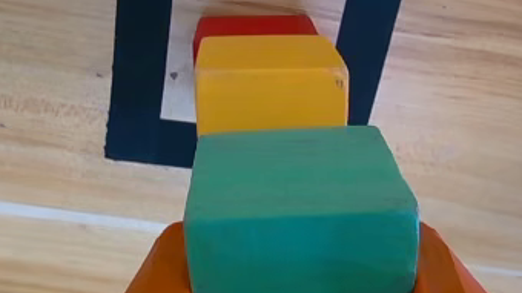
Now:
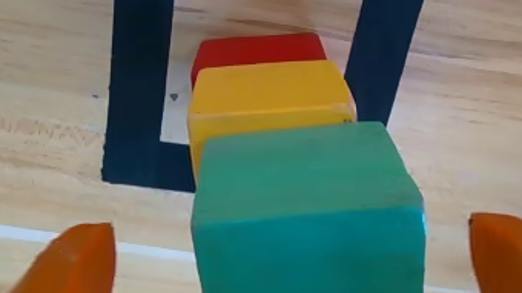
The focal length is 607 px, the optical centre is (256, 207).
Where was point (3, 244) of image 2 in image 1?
[10, 222]
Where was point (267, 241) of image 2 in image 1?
moved
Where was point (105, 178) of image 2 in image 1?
[107, 155]
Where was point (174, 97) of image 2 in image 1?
[174, 76]
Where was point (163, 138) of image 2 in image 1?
[163, 116]
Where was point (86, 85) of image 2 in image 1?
[91, 64]
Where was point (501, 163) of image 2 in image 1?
[481, 137]
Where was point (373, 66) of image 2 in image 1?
[361, 45]
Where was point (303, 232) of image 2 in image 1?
moved
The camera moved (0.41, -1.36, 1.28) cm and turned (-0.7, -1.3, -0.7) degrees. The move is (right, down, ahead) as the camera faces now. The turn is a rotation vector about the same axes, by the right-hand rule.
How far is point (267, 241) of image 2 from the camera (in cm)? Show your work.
Match in image 1: it moved, so can't triangulate
Estimated depth ~ 10.8 cm
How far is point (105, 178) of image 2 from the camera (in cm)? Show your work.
Match in image 1: (107, 155)
Lens distortion: small
With the camera's turn undone = (107, 155) rotated by (0.7, 1.3, 0.7) degrees = (122, 146)
Disparity in y = 146 - 178 = -32 px
Pixels from centre = 146 - 207 = -61 px
Depth = (focal length * move down - pixels from centre * move ahead) / disparity = (607 * (-1.36) - (-61) * 1.28) / (-32) = (-825.52 - (-78.08)) / (-32) = -747.44 / (-32) = 23.4 cm
